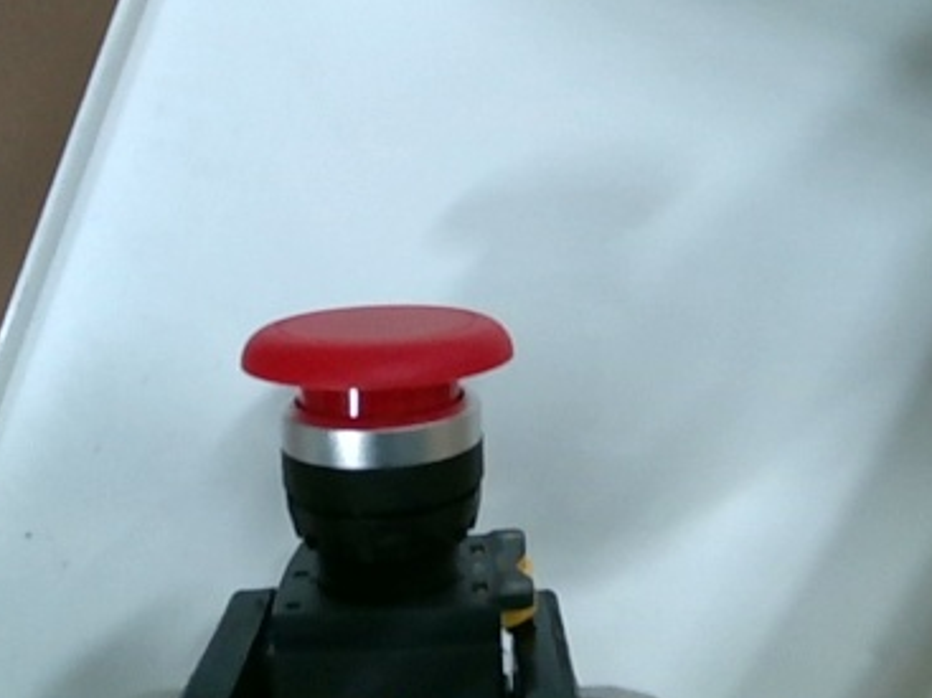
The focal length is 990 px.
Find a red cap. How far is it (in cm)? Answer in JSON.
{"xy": [369, 366], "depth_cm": 13.8}
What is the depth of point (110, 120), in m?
0.187
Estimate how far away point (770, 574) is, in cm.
21.0
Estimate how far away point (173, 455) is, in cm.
20.0
